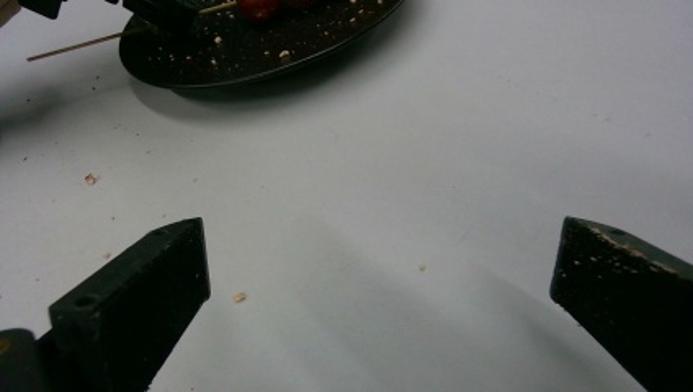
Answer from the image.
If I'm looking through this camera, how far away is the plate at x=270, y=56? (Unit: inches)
7.9 inches
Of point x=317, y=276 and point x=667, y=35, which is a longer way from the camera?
point x=667, y=35
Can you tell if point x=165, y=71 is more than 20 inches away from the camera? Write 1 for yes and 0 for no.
0
